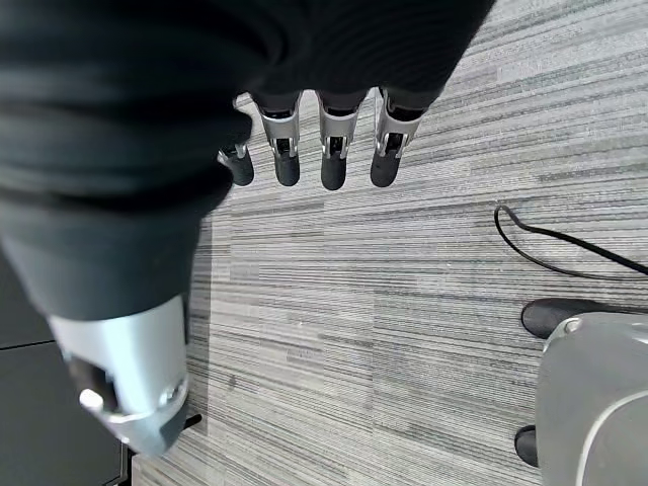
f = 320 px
* **depth at the spot at (188, 439):** 106 cm
* **the spot at (399, 64) depth:** 8 cm
* **depth at the spot at (235, 420):** 92 cm
* **the spot at (614, 86) depth estimate:** 47 cm
* **range to the spot at (57, 459):** 67 cm
* **estimated 3D distance, the spot at (481, 226) to the spot at (188, 439):** 108 cm
